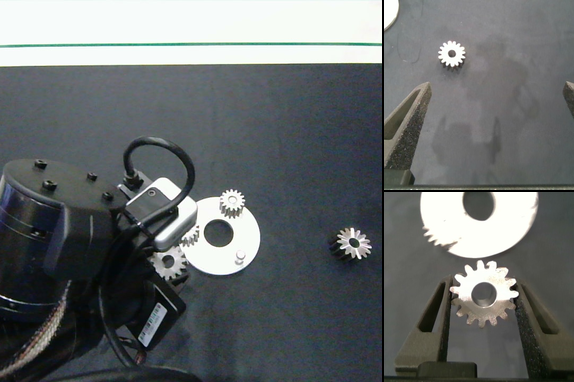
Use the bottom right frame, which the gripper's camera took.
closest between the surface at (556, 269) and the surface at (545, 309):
The surface at (545, 309).
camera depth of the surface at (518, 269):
230 millimetres.
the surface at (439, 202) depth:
214 millimetres.
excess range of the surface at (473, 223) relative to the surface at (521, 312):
118 millimetres.
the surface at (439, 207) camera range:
214 millimetres.
